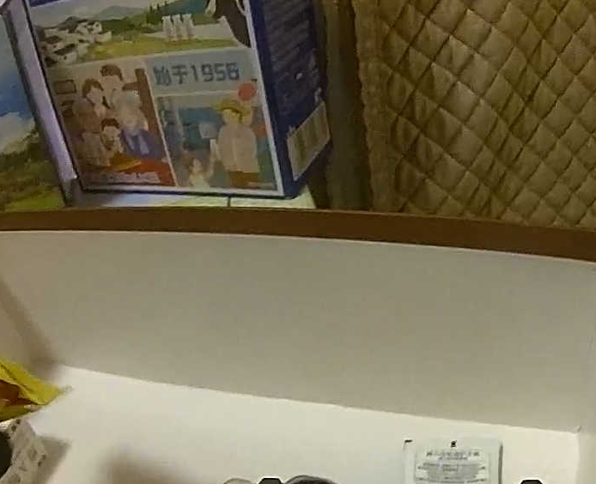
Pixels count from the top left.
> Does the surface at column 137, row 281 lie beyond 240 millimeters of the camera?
Yep.
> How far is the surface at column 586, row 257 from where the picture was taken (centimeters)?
22.0 centimeters.
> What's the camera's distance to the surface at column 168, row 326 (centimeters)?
32.5 centimeters.
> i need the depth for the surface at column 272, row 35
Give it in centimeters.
43.8 centimeters.
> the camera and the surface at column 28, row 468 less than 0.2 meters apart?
Nope.
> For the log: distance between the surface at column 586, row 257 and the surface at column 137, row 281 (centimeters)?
20.7 centimeters.
